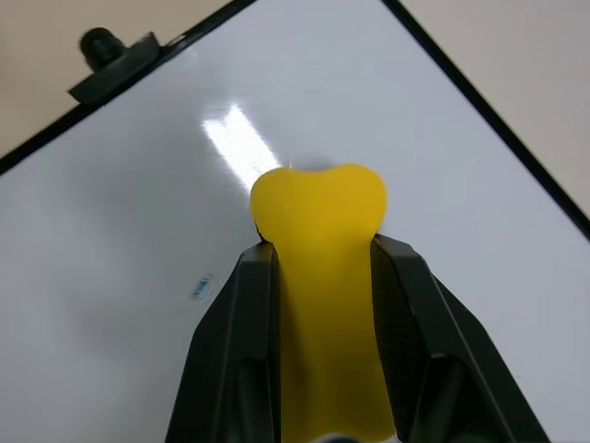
How long would a straight line from the point at (460, 395) to the eraser at pixel (316, 217) be?
A: 50 millimeters
B: 154 millimeters
C: 271 millimeters
D: 87 millimeters
Answer: A
What depth would a depth sensor at the camera report for the eraser at pixel (316, 217)?
A: 222 millimeters
B: 146 millimeters
C: 96 millimeters
Answer: C
Could you work out the distance between the point at (333, 299) and the point at (309, 387)?
A: 36 millimeters
B: 22 millimeters
Answer: B
Please tell me the depth of the point at (261, 280) as seen from the camera.
A: 77 millimeters
B: 45 millimeters
Answer: A
